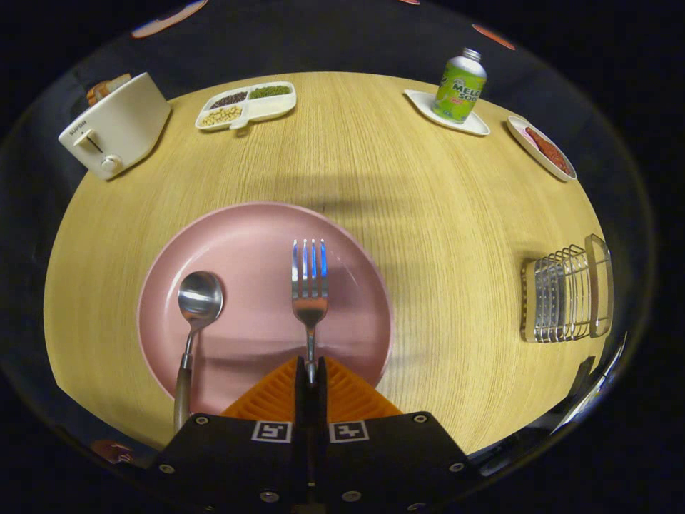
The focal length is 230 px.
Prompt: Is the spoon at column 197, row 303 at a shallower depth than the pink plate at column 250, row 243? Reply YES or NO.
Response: YES

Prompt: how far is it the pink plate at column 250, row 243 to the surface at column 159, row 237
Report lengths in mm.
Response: Looks like 126 mm.

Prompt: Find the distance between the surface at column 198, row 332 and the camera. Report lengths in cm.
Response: It's about 16.8 cm away.

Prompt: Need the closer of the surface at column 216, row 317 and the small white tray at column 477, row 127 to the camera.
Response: Closer: the surface at column 216, row 317

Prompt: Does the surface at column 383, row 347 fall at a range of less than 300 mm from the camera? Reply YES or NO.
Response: YES

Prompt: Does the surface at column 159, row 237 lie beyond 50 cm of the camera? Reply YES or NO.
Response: NO

